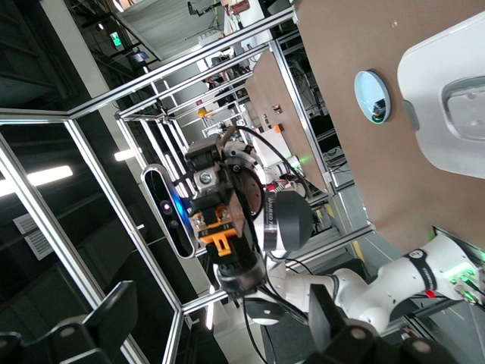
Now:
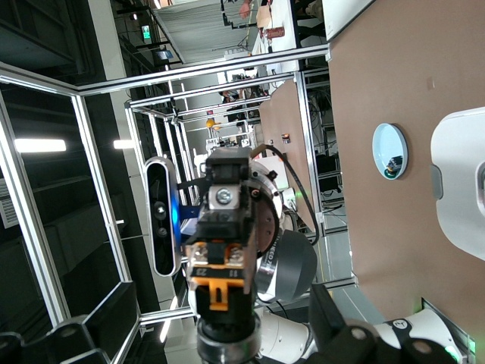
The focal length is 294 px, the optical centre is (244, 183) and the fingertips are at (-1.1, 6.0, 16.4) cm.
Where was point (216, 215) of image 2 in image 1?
[204, 192]
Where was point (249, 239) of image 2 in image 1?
[231, 200]
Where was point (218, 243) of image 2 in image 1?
[209, 209]
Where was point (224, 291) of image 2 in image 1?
[225, 240]
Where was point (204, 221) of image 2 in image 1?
[196, 198]
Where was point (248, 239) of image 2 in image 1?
[230, 200]
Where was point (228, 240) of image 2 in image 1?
[215, 205]
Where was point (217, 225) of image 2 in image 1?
[205, 198]
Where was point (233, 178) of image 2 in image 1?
[209, 162]
